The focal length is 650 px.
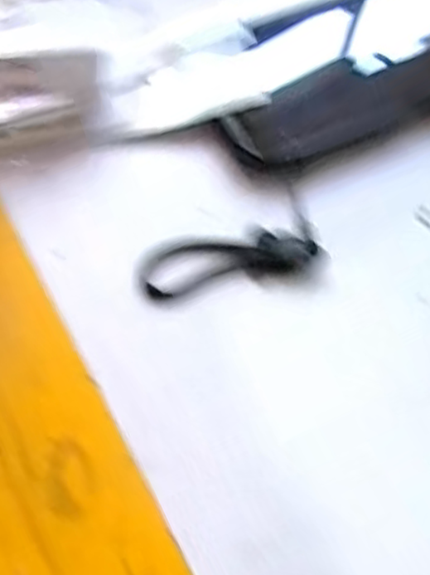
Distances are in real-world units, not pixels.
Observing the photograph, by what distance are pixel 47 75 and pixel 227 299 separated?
141 millimetres

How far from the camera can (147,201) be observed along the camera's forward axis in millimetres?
319

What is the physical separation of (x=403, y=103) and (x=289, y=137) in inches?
2.35

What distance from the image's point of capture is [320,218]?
0.322 metres

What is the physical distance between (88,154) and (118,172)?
0.060 ft

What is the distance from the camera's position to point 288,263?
313mm

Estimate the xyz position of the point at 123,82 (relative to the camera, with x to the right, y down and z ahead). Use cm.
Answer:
(-4.6, -10.0, 33.8)

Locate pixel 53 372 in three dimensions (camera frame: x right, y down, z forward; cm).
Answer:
(-7.1, 3.7, 28.1)

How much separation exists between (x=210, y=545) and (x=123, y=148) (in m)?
0.192

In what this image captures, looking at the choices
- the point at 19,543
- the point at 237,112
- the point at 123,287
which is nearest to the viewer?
the point at 19,543

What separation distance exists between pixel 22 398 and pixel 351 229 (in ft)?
0.564

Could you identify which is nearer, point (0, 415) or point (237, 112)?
point (0, 415)

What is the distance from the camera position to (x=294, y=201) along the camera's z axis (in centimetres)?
32.3

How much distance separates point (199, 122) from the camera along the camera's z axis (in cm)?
33.3

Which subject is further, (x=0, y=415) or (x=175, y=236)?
(x=175, y=236)

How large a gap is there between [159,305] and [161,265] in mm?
20

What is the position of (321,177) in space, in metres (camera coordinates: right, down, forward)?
(0.050, -0.051, 0.329)

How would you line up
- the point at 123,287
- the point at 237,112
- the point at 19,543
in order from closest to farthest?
the point at 19,543
the point at 123,287
the point at 237,112

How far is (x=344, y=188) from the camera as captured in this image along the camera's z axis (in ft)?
1.079

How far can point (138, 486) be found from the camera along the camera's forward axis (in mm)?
266

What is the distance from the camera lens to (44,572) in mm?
248

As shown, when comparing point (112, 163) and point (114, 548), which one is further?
point (112, 163)

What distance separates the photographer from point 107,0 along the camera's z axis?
0.358 metres
